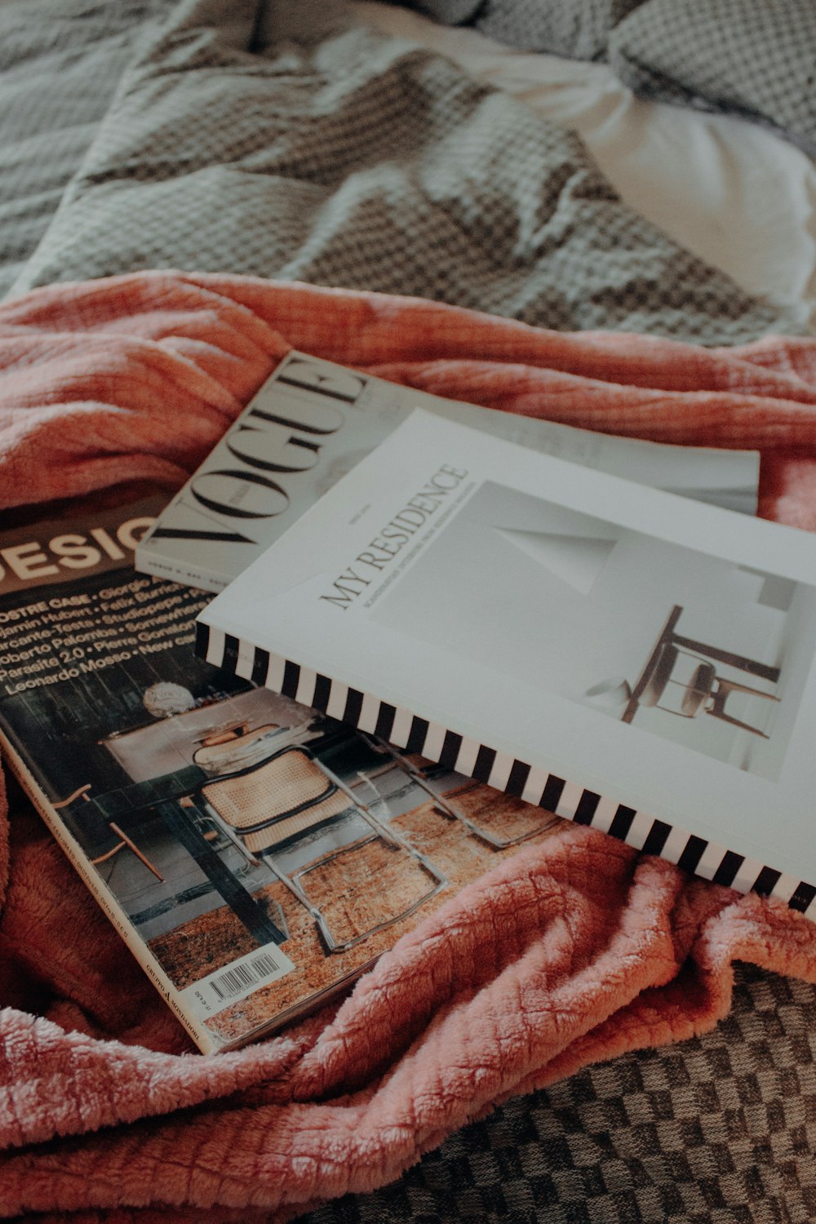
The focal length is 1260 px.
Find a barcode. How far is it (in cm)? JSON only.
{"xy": [244, 976], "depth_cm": 51.5}
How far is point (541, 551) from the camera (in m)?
0.671
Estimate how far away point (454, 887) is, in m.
0.558
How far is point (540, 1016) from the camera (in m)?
0.505
